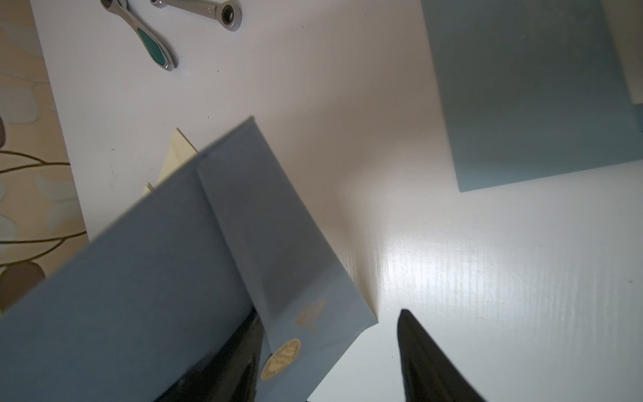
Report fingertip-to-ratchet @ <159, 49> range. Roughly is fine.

0.35 m

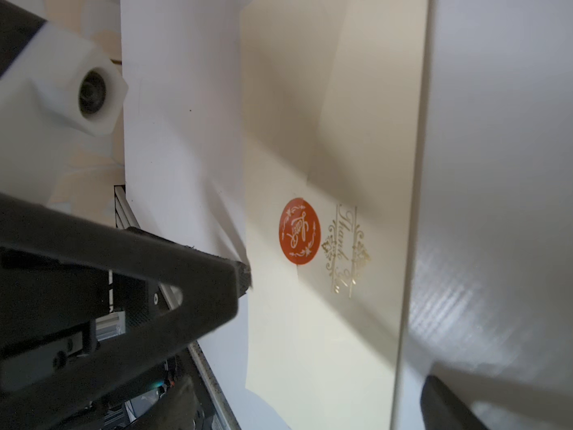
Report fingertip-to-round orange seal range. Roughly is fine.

0.07 m

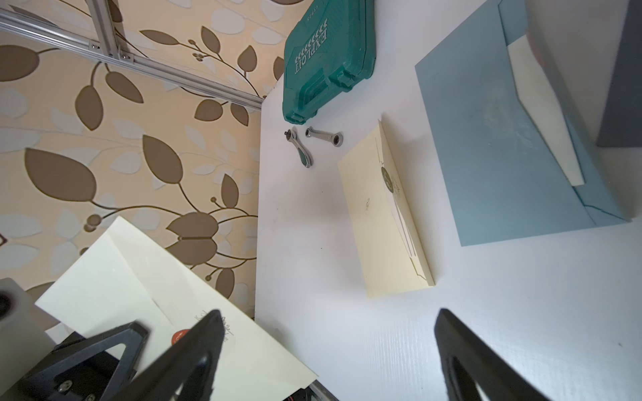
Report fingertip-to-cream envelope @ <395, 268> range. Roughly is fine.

0.22 m

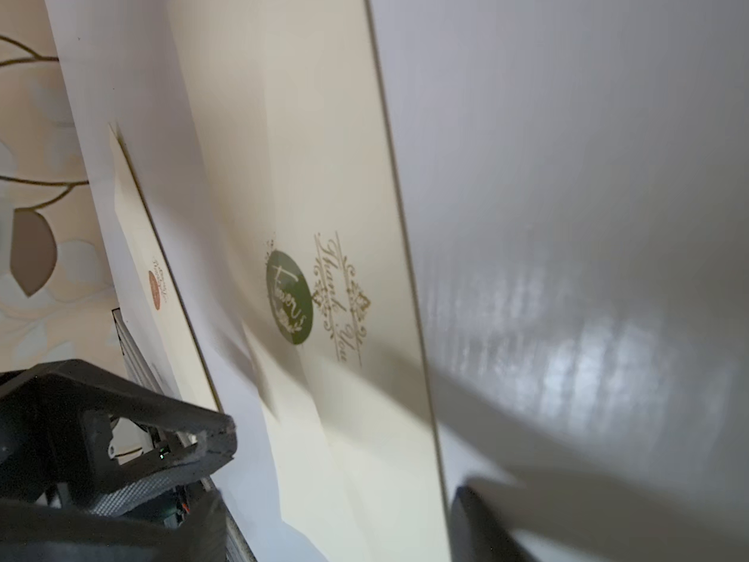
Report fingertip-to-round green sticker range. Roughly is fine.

0.07 m

